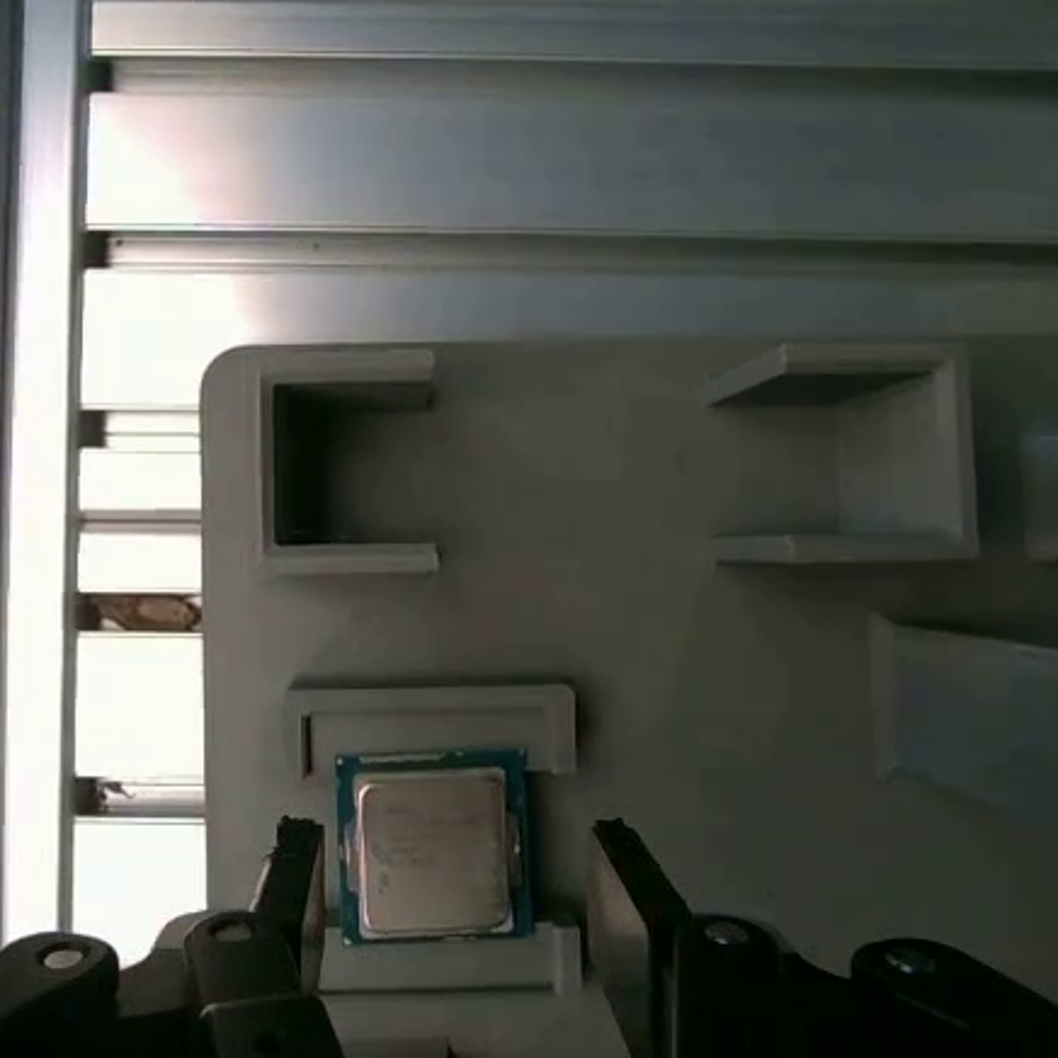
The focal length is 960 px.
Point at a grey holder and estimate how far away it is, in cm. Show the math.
Pixel: (877, 416)
Endpoints: (840, 345), (840, 561)
Apparent size = 561 − 345 = 216 px
Actual size ≈ 3.8 cm
Distance = focal length × actual size / apparent size = 960 × 3.8 / 216 = 16.9 cm
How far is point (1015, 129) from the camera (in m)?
0.215
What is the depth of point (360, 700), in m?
0.189
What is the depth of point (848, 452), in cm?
19.8
